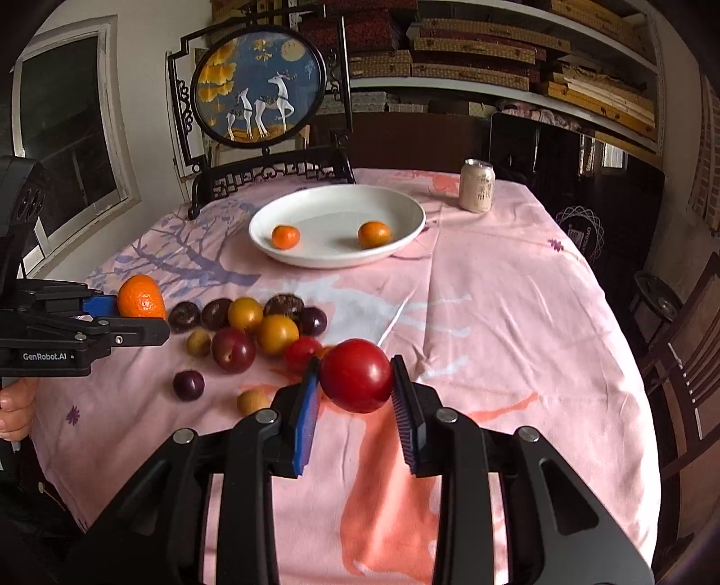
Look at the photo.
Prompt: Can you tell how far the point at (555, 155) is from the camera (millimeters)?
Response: About 816mm.

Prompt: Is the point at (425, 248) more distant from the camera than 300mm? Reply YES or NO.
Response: YES.

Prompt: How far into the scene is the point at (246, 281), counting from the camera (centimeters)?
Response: About 32.8cm.

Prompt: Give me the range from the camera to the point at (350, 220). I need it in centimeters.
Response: About 43.3cm.

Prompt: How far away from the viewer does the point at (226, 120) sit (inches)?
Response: About 18.9in.

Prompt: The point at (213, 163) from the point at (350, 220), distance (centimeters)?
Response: About 141.7cm.

